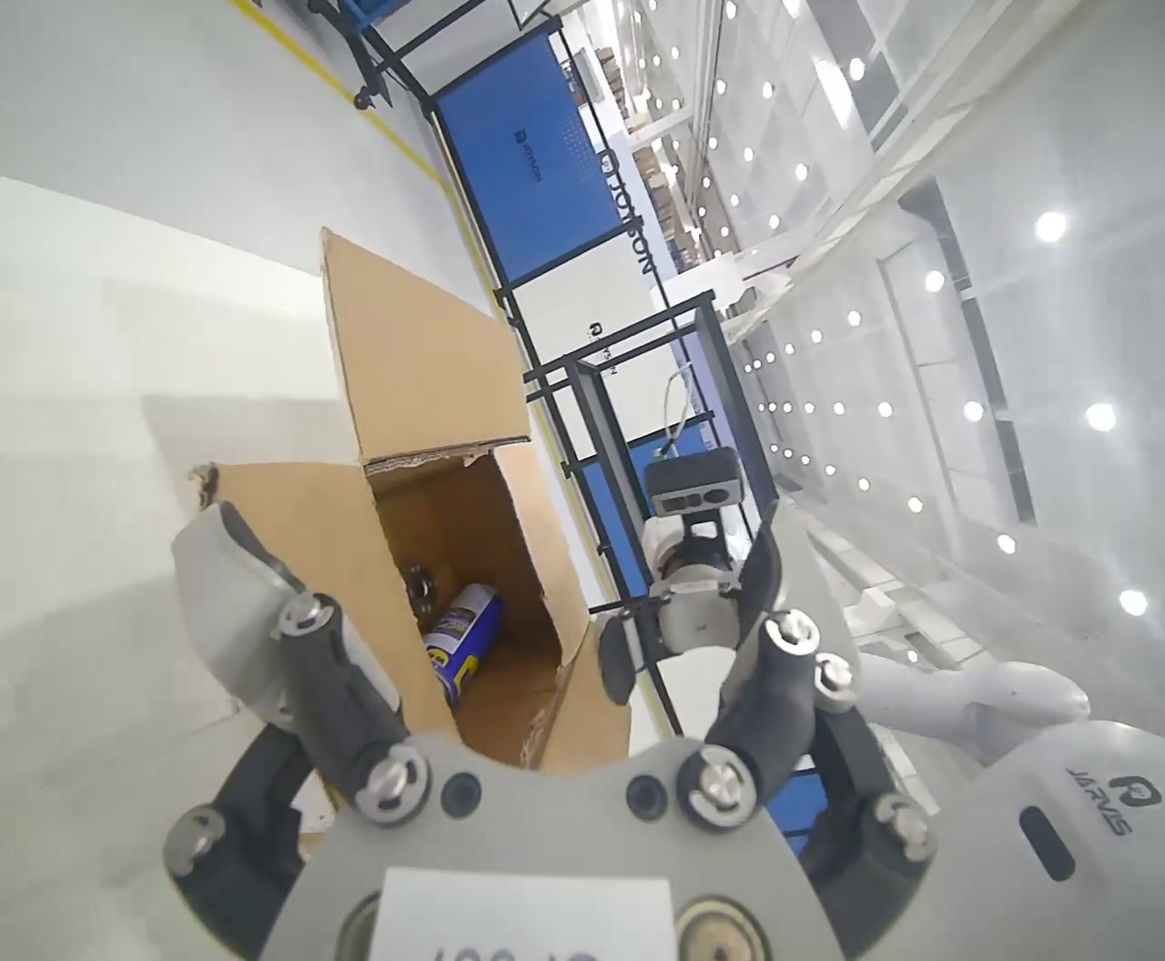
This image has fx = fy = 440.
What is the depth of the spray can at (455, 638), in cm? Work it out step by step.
Physical span ~ 6.2 cm
Edges: (436, 626), (484, 655)
Span in pixels = sqrt((484 - 436)**2 + (655 - 626)**2) = 56 px
Distance from the camera = focal length * physical span / span in pixels = 440 * 6.2 / 56 = 48.7 cm
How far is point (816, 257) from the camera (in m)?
4.54
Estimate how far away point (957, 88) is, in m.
2.86
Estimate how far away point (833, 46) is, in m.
3.47
